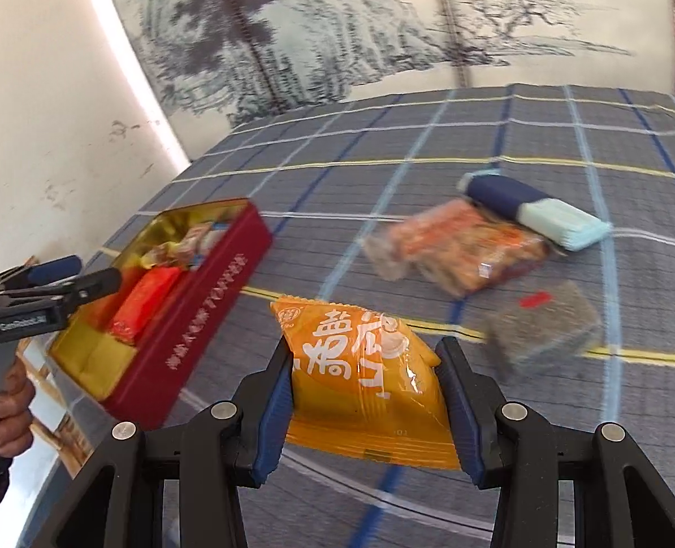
Q1. How far into the scene is the surface at (177, 391), counting from the camera? Report lengths in millimetres.
A1. 243 mm

Q2. Estimate the distance from the camera to the surface at (301, 336). Report lengths in millimetres.
A2. 108 mm

Q3. Give the depth of the surface at (93, 136) relative to the camera. Report lengths in millimetres.
A3. 911 mm

Q4. Seen from the camera, which is farther off, the surface at (275, 362) or the surface at (199, 168)?
A4. the surface at (199, 168)

Q5. Which one is more distant from the lens: the surface at (151, 379) or the surface at (155, 250)?
A5. the surface at (155, 250)

Q6. How far is it from the surface at (151, 379) over to the surface at (301, 336)? Report lengths in millimetres.
A6. 180 mm

